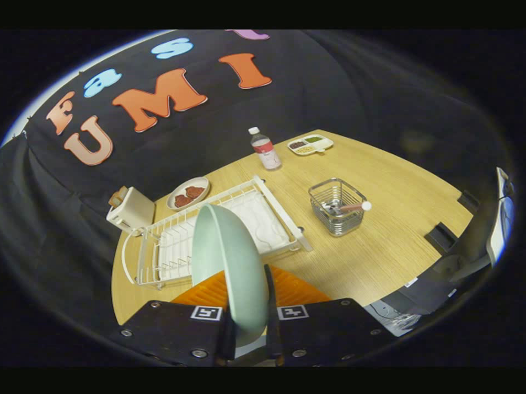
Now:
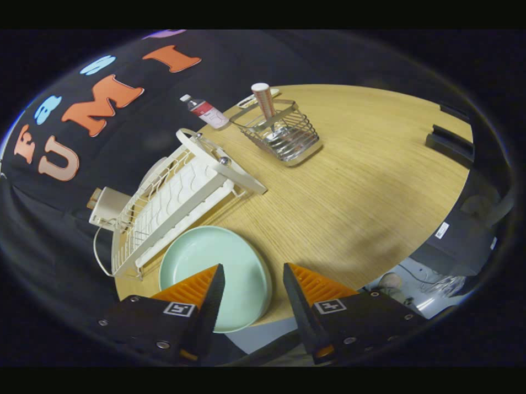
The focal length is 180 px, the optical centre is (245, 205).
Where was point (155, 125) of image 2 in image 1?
[202, 139]
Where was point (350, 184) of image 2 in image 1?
[369, 258]
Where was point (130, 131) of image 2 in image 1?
[177, 138]
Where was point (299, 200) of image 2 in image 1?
[334, 262]
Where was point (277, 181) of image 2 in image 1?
[321, 243]
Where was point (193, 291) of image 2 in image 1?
on the gripper
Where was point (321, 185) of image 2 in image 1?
[350, 254]
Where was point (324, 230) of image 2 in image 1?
[346, 284]
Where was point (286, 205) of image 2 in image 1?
[325, 263]
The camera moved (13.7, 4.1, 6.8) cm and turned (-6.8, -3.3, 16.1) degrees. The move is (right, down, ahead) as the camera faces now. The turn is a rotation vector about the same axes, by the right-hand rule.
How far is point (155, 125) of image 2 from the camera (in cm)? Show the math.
Match in image 1: (202, 139)
Lens distortion: too large to triangulate
Depth by eye ≈ 59.1 cm
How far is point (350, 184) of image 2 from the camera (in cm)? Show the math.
Match in image 1: (369, 258)
Lens distortion: too large to triangulate
Depth by eye ≈ 19.4 cm
